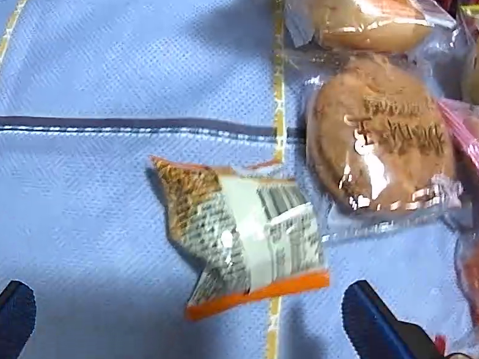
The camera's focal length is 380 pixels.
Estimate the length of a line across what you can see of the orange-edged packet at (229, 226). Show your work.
Real size ~ 5.7 cm
Opposite edges: (171, 239), (313, 208)
Size in pixels = sqrt((313 - 171)**2 + (239 - 208)**2) = 145 px
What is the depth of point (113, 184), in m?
0.168
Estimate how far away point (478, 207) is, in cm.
14.8
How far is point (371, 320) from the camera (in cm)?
8.8
